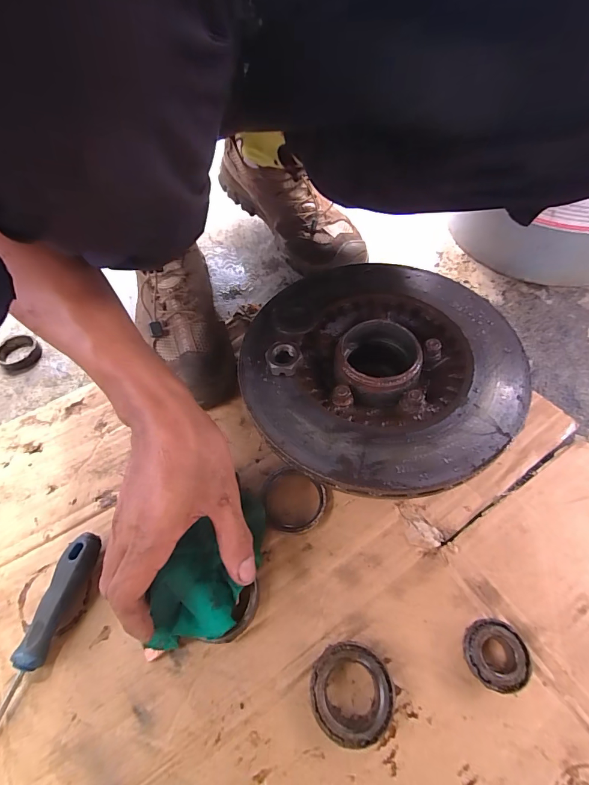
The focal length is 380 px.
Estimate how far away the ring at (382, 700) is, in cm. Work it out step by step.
Edge pixels: (351, 641), (351, 749)
Actual size ≈ 7.6 cm
Size in pixels = 749 − 641 = 108 px
Depth = focal length × actual size / size in pixels = 380 × 7.6 / 108 = 26.7 cm
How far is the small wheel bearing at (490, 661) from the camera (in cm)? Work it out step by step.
Edge pixels: (497, 619), (497, 692)
Actual size ≈ 5.2 cm
Size in pixels = 692 − 619 = 73 px
Depth = focal length × actual size / size in pixels = 380 × 5.2 / 73 = 27.1 cm
